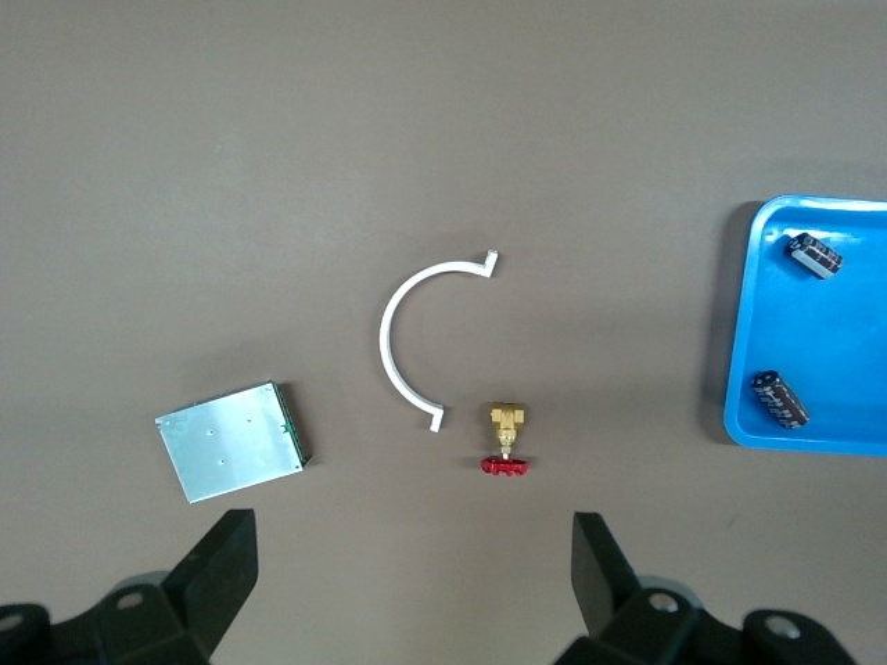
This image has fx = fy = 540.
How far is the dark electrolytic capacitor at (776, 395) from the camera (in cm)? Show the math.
Real size ≈ 7.0 cm
Edge pixels: (758, 373), (801, 426)
Size in pixels = √((801 - 758)² + (426 - 373)²) = 68 px
Depth = focal length · real size / size in pixels = 540 · 7.0 / 68 = 55.6 cm
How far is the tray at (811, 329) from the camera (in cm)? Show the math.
Real size ≈ 26.5 cm
Edge pixels: (805, 196), (805, 450)
Size in pixels = 450 - 196 = 254 px
Depth = focal length · real size / size in pixels = 540 · 26.5 / 254 = 56.3 cm
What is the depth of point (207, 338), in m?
0.579
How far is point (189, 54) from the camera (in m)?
0.538
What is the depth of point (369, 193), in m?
0.559
